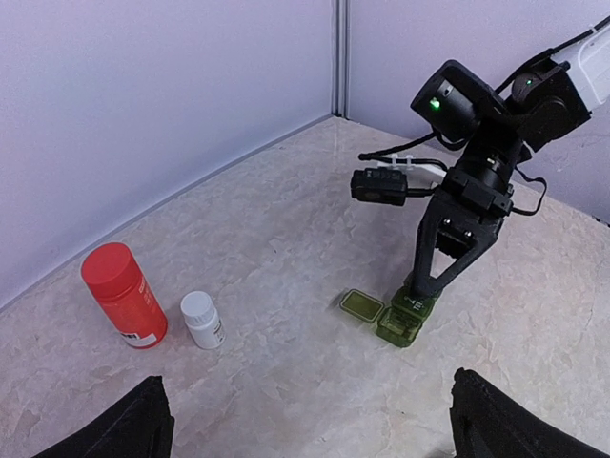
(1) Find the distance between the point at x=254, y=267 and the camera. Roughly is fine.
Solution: 40 cm.
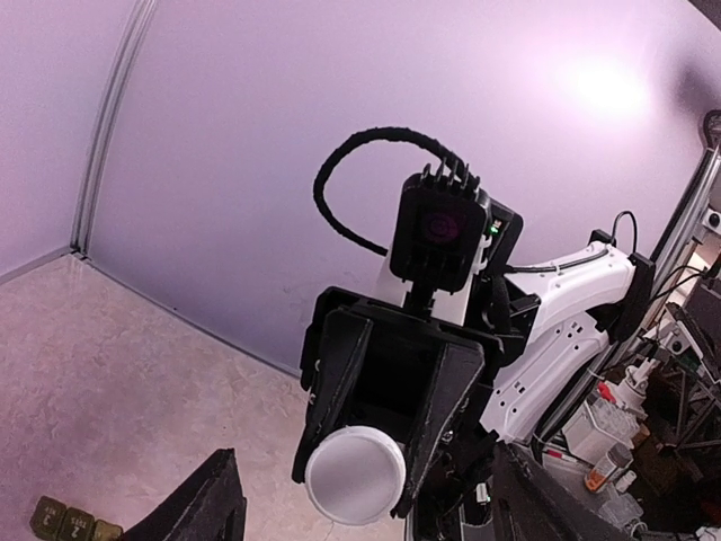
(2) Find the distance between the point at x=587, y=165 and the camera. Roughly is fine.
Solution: 56 cm.
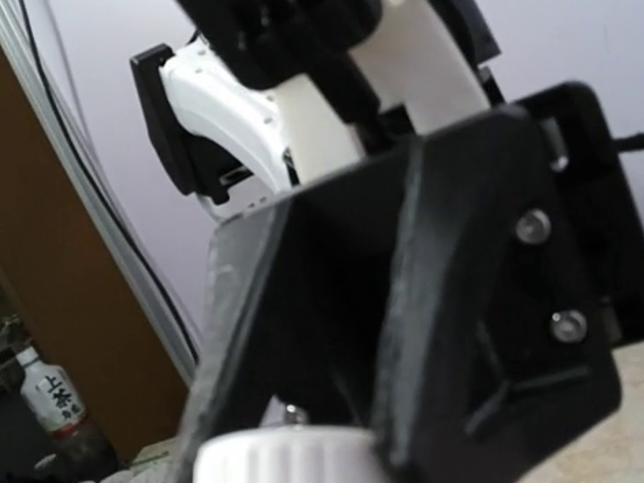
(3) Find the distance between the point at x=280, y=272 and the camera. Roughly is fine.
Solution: 14 cm.
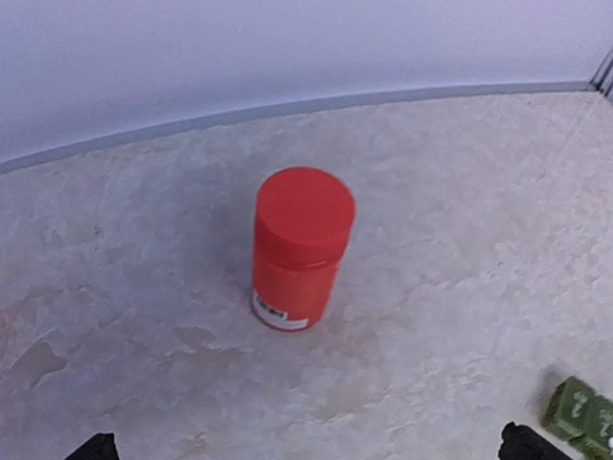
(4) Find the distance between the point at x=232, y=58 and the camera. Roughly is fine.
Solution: 40 cm.
